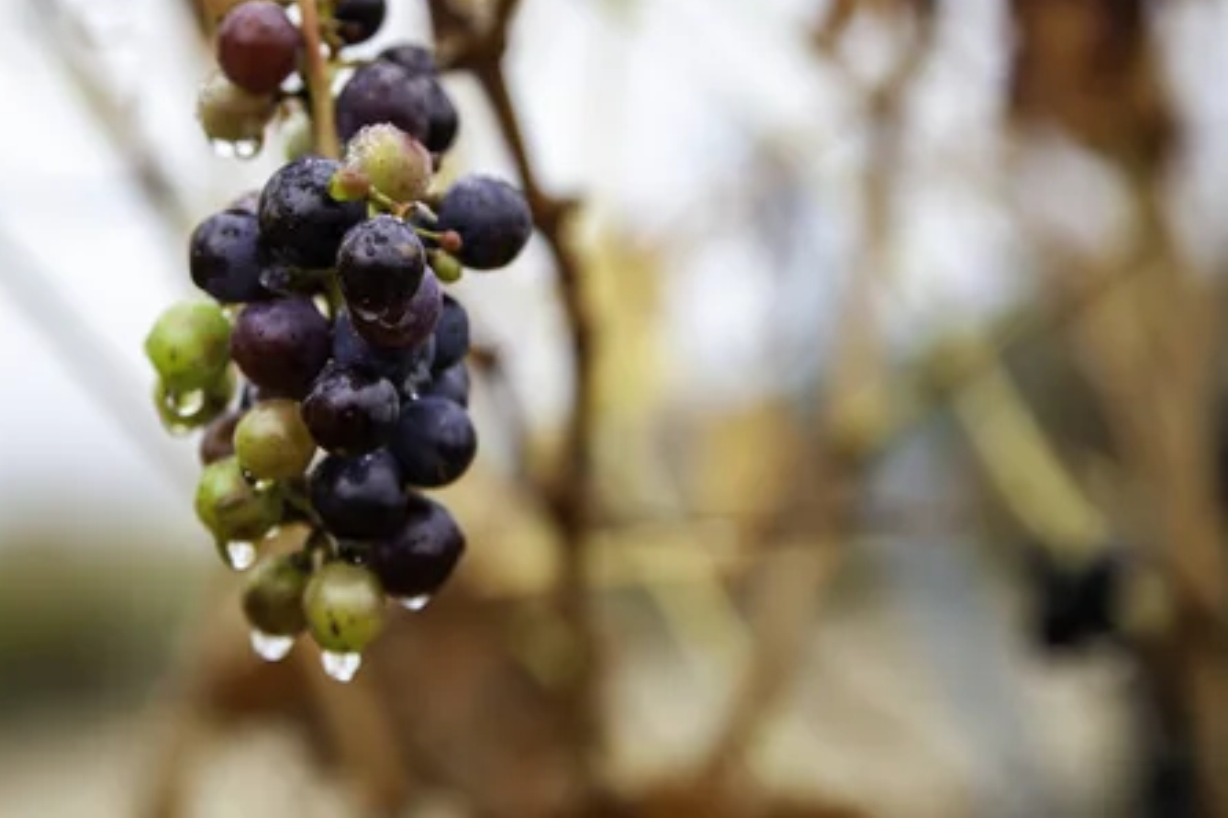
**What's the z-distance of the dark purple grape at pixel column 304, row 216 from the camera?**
29.6 cm

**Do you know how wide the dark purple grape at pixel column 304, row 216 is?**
1.3 cm

